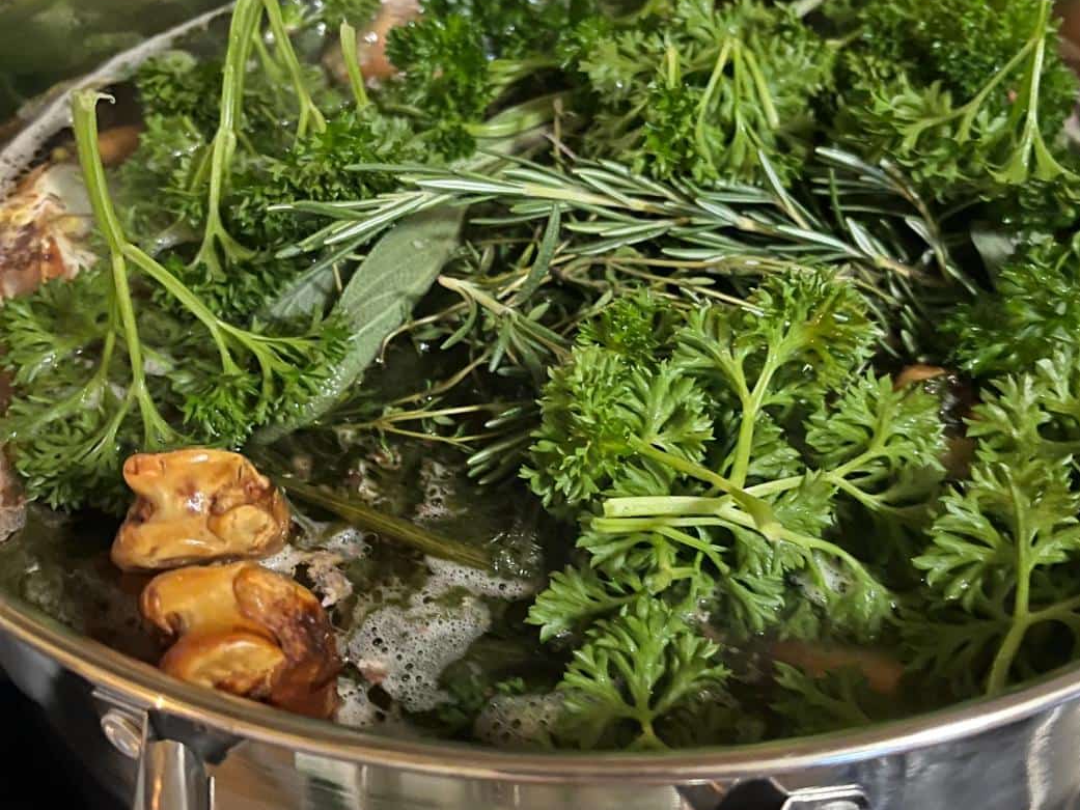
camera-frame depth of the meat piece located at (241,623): 45 centimeters
